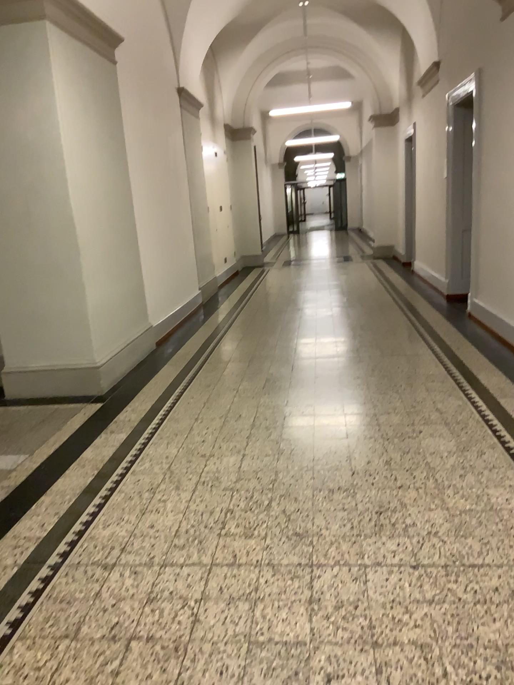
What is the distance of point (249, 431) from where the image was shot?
3.60 metres

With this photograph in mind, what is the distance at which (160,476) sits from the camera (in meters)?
3.07

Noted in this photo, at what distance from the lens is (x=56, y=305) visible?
14.7 ft

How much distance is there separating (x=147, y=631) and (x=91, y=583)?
38 cm

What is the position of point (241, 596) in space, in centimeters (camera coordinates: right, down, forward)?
(-5, 95, 207)

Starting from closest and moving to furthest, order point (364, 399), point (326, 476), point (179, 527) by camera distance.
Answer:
point (179, 527) → point (326, 476) → point (364, 399)

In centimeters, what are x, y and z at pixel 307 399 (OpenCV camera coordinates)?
(38, 46, 412)

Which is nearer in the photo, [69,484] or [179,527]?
[179,527]

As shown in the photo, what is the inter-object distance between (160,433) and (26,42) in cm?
294

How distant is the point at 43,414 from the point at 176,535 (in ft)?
7.10

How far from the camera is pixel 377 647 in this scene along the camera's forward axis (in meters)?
1.81

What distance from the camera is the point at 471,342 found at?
4.92 metres

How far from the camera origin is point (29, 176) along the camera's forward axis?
4.26 m

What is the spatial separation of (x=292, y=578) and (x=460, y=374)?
2626mm

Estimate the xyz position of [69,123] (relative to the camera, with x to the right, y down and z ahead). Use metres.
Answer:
(-1.44, -1.64, 4.41)

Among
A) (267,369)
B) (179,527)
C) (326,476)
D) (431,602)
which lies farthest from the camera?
(267,369)

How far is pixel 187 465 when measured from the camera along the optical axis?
3.17 metres

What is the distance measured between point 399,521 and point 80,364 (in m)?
2.99

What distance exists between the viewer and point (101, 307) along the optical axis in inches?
187

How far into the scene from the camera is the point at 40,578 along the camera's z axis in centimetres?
226

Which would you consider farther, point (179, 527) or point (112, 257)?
point (112, 257)

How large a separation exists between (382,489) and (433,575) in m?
0.68

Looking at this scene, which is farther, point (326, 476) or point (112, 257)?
point (112, 257)
